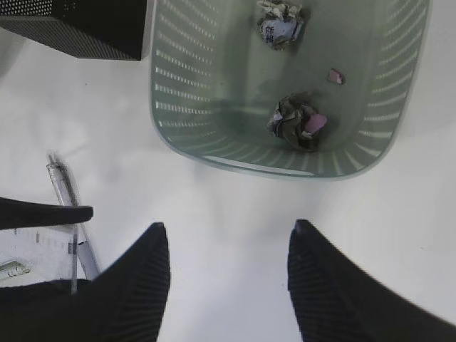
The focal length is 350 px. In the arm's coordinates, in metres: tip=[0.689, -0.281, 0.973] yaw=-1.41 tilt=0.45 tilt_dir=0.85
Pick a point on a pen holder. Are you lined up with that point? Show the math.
Pen holder: at (84, 28)
Going straight down, the gripper lands at: (284, 171)
Gap right in the picture: about -0.135 m
Gap up in the picture: about 0.107 m
Picture right, in the arm's axes = (cos(yaw), sin(yaw)) = (cos(-1.41), sin(-1.41)) = (0.160, -0.987)
Picture up, in the arm's axes = (-sin(yaw), cos(yaw)) = (0.987, 0.160)
Move = gap right * picture right + gap up * picture up = -0.135 * (0.160, -0.987) + 0.107 * (0.987, 0.160) = (0.084, 0.150) m
Goal = tip + move = (0.689, -0.281) + (0.084, 0.150) = (0.773, -0.131) m
Distance to move = sqrt(0.084^2 + 0.150^2) = 0.172 m
Lined up (within 0.02 m)? 0.172 >= 0.02, so no
